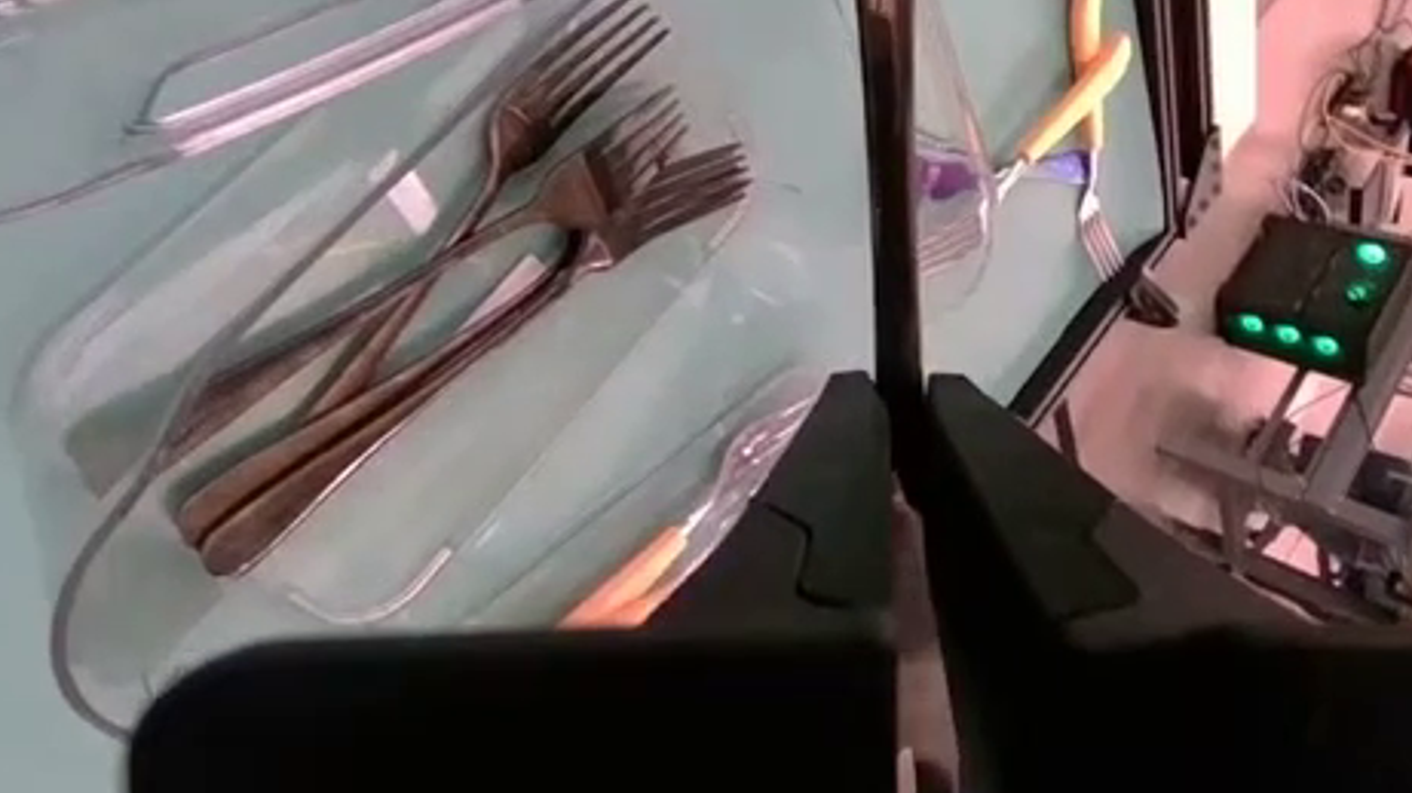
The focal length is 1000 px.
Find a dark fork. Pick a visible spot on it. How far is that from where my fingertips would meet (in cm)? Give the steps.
Where the fingertips would meet: pixel (881, 439), depth ≈ 10.9 cm
Dark fork: pixel (693, 191), depth ≈ 38.2 cm
Forward = object depth - fingertip depth = 38.2 - 10.9 = 27.3 cm
Right of the fingertips ≈ -4.5 cm
Down from the fingertips ≈ -4.8 cm
Total distance = sqrt(forward^2 + right^2 + down^2) = sqrt(27.3^2 + (-4.5)^2 + (-4.8)^2) = 28.1 cm
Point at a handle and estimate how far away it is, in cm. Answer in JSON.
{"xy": [1094, 84], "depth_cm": 55.8}
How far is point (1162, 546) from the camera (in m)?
0.068
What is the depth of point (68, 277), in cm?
24.4
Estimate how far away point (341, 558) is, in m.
0.319
